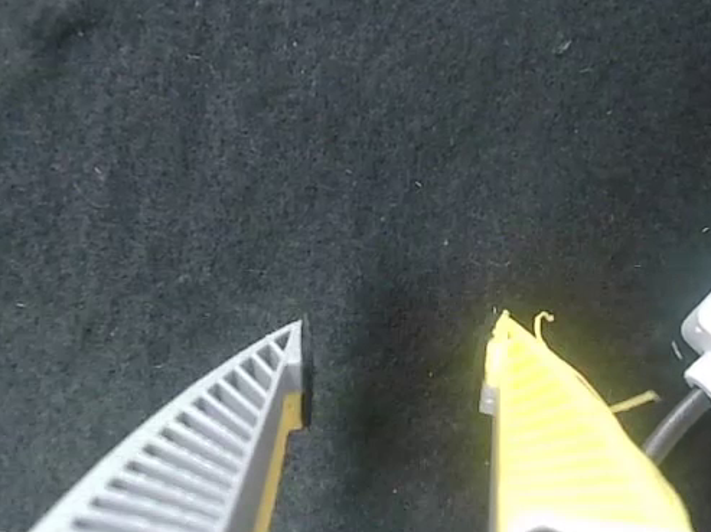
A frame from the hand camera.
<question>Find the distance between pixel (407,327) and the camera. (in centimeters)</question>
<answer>14.8 centimeters.</answer>
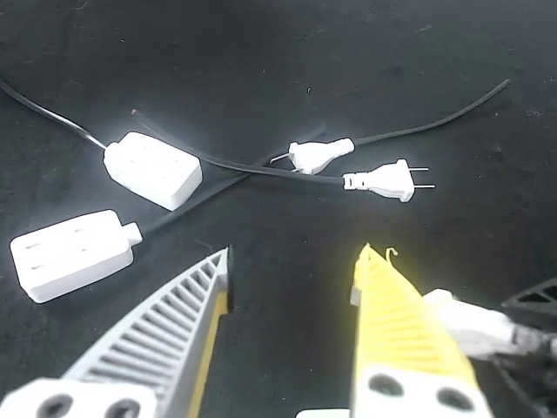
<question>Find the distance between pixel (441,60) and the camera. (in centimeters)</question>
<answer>30.1 centimeters.</answer>
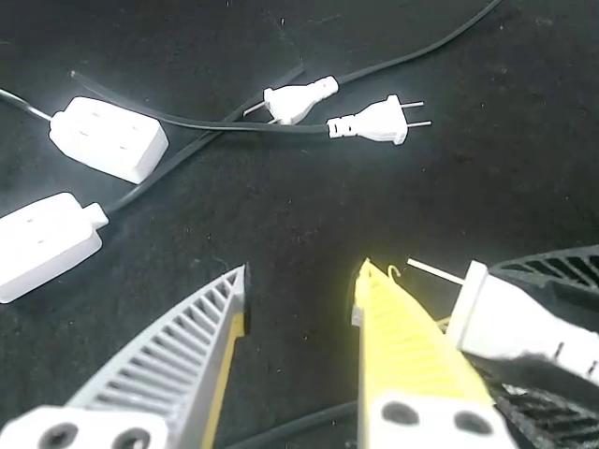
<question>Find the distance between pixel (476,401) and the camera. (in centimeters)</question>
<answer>7.4 centimeters.</answer>
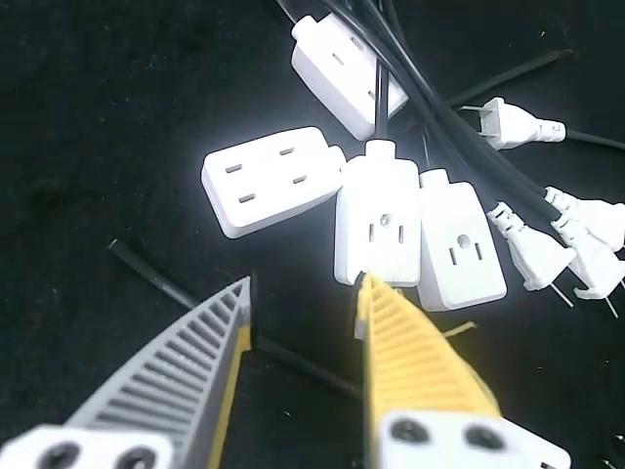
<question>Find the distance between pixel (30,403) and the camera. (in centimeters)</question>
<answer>14.9 centimeters.</answer>
